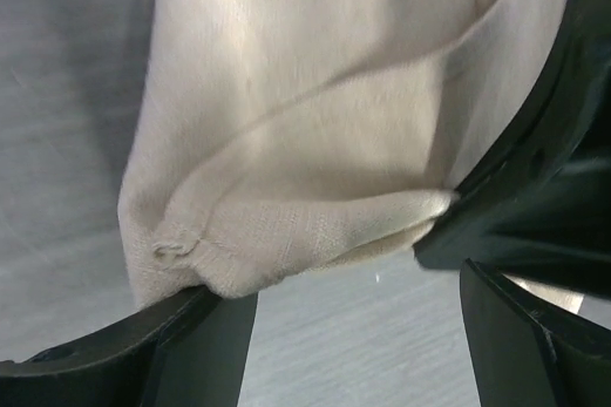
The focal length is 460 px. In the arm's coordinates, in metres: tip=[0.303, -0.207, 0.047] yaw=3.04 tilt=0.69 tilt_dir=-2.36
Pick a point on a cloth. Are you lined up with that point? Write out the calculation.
Cloth: pixel (337, 73)
Where the gripper would land if lowered vertically: (317, 234)
Offset right in the image: about 0.006 m
Offset up in the image: about 0.059 m
Image right, in the arm's axes = (cos(yaw), sin(yaw)) = (cos(3.04), sin(3.04)) = (-0.995, 0.101)
Image up, in the arm's axes = (-sin(yaw), cos(yaw)) = (-0.101, -0.995)
Move = offset right * image right + offset up * image up = 0.006 * (-0.995, 0.101) + 0.059 * (-0.101, -0.995) = (-0.012, -0.058) m
Goal = tip + move = (0.303, -0.207) + (-0.012, -0.058) = (0.291, -0.265) m
Length of the move = sqrt((-0.012)^2 + (-0.058)^2) = 0.059 m
Lined up (within 0.02 m)? 0.059 >= 0.02, so no
